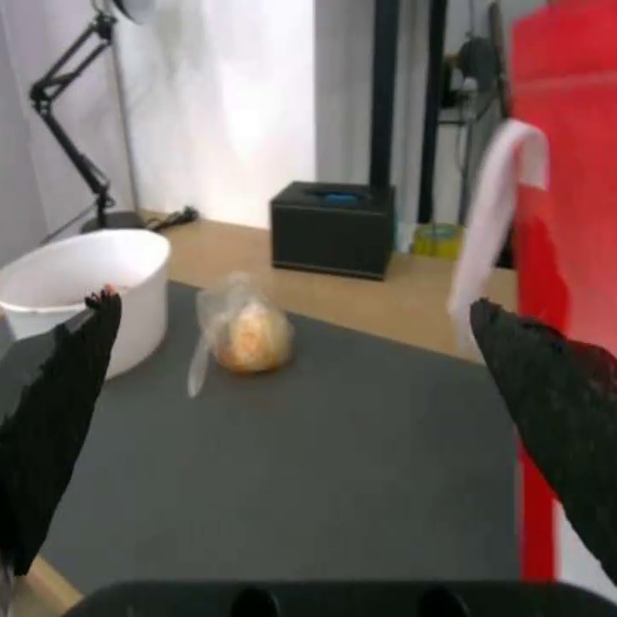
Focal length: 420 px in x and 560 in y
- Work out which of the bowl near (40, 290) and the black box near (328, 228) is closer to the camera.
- the bowl
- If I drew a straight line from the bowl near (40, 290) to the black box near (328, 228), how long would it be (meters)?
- 0.452 meters
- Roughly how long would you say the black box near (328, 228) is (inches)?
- 8.2 inches
